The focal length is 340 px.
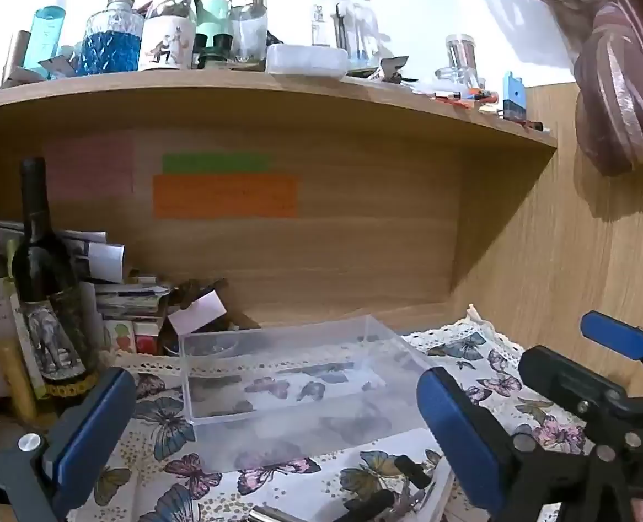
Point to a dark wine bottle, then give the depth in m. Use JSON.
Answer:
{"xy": [48, 297], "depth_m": 0.231}

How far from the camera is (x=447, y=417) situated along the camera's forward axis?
0.087 m

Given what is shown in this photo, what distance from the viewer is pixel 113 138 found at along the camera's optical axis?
377mm

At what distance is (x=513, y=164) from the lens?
1.508ft

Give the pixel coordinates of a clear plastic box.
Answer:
(293, 375)

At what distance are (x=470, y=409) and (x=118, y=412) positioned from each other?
10.0cm

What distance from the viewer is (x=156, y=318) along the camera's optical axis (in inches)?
14.32

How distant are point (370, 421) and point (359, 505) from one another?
8.8 cm

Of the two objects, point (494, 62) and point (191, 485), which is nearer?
point (191, 485)

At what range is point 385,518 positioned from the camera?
21.4cm

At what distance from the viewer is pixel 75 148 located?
14.08 inches

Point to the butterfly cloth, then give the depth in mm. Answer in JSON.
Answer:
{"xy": [166, 447], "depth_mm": 268}

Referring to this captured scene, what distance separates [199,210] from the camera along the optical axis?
44.6 cm

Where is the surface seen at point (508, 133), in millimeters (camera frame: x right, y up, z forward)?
(230, 153, 345)

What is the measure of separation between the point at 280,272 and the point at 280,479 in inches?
12.27

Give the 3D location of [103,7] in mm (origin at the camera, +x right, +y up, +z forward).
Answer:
(-200, 256, 209)

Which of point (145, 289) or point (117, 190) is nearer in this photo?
point (145, 289)

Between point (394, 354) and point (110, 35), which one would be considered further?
point (394, 354)

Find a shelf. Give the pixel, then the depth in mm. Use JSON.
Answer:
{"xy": [221, 89], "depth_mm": 234}

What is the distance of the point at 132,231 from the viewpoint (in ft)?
1.369

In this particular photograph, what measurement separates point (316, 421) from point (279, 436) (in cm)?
3.5
